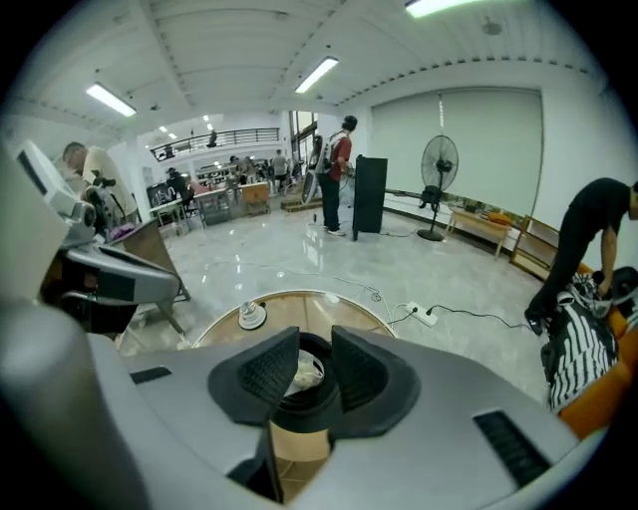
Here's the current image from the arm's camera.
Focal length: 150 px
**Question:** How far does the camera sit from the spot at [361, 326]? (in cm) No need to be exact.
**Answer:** I'd estimate 42 cm.

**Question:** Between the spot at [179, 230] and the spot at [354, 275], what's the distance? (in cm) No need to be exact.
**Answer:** Straight line: 380 cm.

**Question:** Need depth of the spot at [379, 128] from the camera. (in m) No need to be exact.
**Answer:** I'd say 2.73 m.

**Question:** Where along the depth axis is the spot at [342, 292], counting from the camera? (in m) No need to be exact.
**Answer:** 1.13 m from the camera.

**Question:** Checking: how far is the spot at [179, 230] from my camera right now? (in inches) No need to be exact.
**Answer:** Roughly 107 in from the viewpoint.

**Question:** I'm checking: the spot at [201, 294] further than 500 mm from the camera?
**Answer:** Yes

